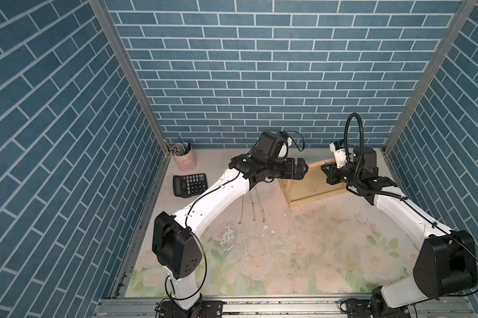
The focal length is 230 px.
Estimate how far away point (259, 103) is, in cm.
105.5
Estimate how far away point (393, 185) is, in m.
0.62
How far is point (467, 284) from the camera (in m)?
0.45
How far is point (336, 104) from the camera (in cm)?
105.9
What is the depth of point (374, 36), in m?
0.84
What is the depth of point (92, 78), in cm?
74.3
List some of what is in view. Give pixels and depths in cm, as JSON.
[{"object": "pink pen holder cup", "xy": [188, 162], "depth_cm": 107.7}, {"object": "black desk calculator", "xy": [184, 185], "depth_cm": 105.0}, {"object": "pens in pink cup", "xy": [178, 149], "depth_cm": 98.9}]
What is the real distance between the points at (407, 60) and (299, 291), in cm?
96.3
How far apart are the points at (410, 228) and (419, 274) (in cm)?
9.3
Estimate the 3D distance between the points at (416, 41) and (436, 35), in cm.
6.4
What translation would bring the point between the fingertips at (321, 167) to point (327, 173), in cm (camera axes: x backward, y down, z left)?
3.7, 2.5, -1.3
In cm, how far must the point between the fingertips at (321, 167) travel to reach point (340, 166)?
10.3
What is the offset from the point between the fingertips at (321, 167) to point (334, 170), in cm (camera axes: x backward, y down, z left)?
10.4, 1.3, -1.9
